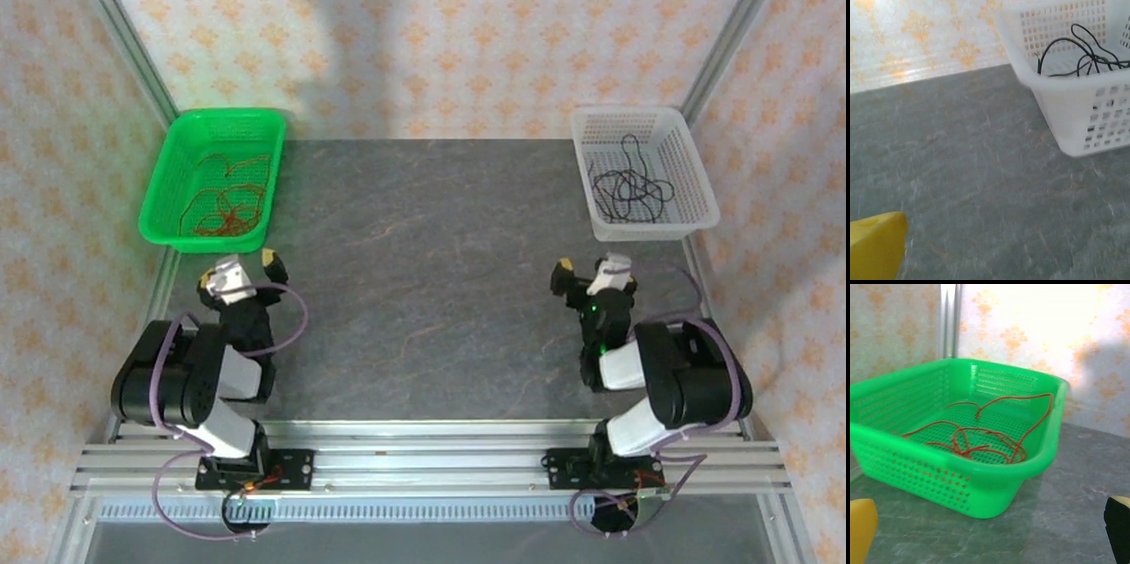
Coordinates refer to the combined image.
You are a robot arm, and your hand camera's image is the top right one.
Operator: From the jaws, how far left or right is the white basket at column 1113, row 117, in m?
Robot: right 0.074 meters
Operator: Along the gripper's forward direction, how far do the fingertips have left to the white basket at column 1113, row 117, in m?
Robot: 0.107 meters
